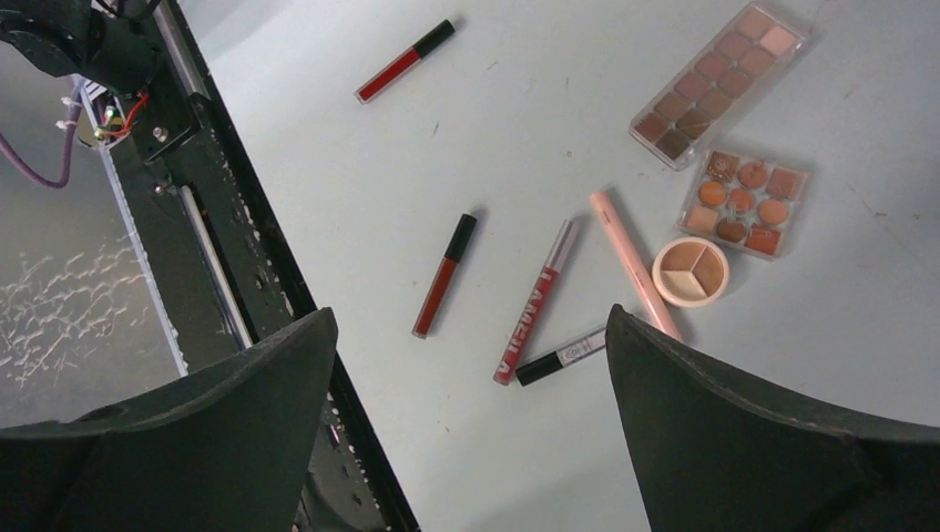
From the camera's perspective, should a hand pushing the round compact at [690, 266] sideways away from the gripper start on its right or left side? Left.
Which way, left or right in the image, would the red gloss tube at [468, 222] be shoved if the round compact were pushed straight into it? Left.
